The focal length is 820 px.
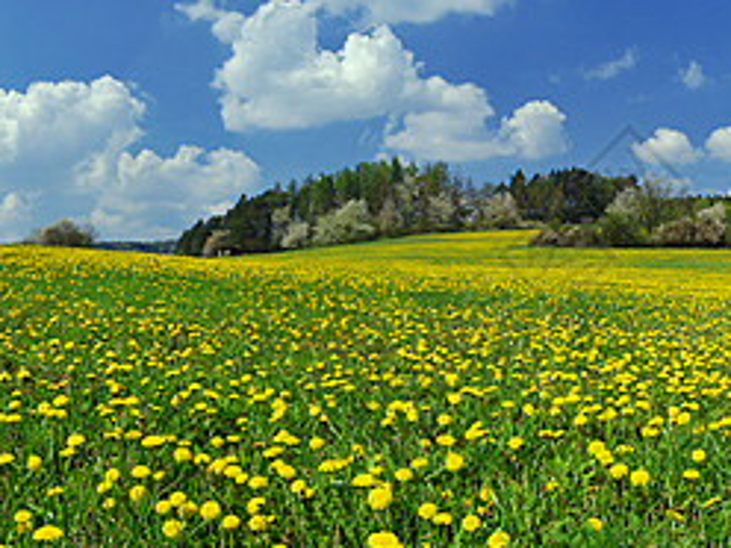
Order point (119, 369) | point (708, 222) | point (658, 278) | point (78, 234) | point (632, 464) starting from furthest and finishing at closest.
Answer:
point (78, 234) > point (708, 222) > point (658, 278) > point (119, 369) > point (632, 464)

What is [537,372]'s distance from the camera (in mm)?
7126

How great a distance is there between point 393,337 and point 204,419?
4.77 meters

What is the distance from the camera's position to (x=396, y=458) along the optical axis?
4.58 metres

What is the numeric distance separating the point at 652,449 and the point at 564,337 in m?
5.53

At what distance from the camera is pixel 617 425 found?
16.7ft

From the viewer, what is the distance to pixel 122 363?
25.1ft

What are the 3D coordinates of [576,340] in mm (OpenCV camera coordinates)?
(2625, 819, 9776)

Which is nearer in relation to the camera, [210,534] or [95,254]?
[210,534]

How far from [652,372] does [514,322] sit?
4.84 metres

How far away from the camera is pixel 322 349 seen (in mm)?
9255

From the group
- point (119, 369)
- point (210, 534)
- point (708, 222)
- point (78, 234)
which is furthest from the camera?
point (78, 234)

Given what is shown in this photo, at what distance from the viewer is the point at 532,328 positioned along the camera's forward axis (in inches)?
435

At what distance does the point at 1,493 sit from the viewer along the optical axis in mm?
4165

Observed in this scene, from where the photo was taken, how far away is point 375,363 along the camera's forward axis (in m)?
7.86

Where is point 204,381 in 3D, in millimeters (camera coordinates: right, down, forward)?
(-1184, 857, 6815)

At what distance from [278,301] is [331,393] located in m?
8.19

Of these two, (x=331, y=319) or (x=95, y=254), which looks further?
(x=95, y=254)

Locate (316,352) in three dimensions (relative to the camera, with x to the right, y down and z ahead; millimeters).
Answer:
(-423, 824, 8801)

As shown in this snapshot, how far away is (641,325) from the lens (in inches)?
473

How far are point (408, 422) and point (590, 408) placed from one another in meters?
1.25

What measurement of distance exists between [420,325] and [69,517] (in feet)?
25.9
